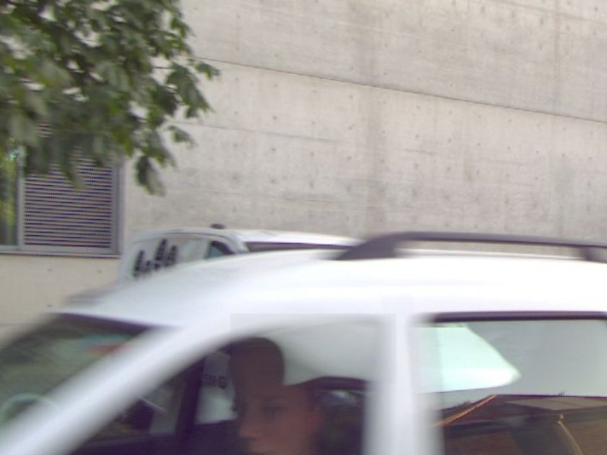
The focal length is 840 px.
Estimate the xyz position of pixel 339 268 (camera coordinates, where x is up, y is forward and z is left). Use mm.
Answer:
(-130, 2680, -119)

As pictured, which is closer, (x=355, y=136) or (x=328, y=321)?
(x=328, y=321)

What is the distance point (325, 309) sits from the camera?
2136mm

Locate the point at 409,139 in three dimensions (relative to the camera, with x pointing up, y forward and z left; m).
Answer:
(1.36, 13.71, -1.73)

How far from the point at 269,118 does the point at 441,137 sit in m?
3.06

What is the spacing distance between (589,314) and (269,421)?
1378 millimetres

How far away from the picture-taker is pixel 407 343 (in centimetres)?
201

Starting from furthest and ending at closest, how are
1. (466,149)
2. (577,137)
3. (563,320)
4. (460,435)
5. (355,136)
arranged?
(577,137) → (466,149) → (355,136) → (460,435) → (563,320)

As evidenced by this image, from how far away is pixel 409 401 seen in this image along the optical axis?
2307 mm

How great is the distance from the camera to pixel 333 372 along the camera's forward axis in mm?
1808

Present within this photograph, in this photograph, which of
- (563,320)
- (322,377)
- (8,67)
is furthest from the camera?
(8,67)

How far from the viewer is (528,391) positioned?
6.73 feet

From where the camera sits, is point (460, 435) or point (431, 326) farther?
point (460, 435)

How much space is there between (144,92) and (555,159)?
1008 cm

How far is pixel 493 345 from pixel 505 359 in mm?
74

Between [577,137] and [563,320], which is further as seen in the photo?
[577,137]

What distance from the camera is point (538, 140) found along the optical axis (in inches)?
585

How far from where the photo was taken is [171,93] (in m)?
6.45

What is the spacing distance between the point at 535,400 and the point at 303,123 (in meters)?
11.0

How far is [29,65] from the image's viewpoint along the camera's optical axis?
465 centimetres

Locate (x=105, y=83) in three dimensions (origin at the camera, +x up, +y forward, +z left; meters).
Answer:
(0.91, 5.80, 1.30)

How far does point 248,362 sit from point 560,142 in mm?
14019

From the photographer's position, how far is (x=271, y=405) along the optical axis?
10.5 feet
